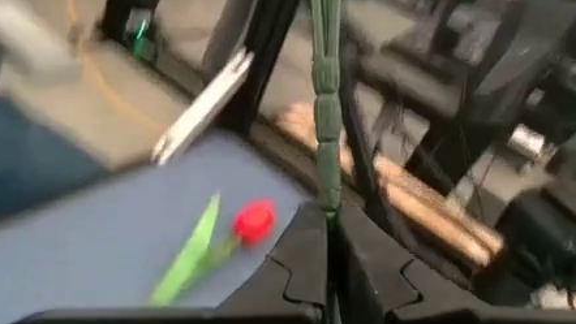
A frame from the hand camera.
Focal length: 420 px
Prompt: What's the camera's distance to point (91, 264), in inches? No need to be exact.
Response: approximately 13 inches

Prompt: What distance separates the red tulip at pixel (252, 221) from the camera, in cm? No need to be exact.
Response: approximately 39 centimetres

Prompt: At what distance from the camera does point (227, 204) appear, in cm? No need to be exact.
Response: approximately 44 centimetres

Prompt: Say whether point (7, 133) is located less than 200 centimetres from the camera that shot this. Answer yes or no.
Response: yes

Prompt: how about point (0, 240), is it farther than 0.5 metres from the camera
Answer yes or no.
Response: no

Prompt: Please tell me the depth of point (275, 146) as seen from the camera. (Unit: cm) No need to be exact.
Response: approximately 52 centimetres

